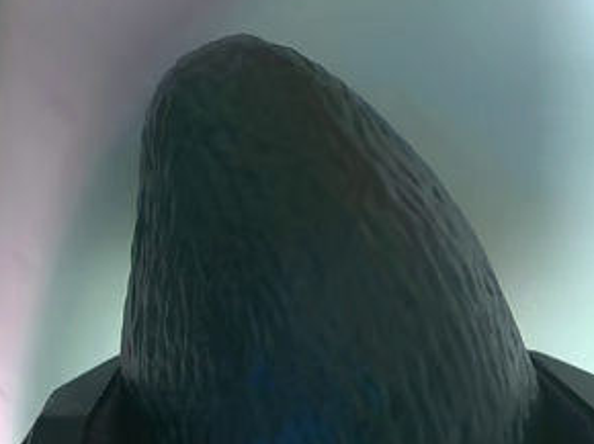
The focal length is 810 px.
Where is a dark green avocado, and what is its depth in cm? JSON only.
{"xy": [330, 385], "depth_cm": 9.3}
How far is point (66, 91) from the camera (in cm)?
13.8
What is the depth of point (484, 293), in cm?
10.3
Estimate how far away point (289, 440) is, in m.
0.095
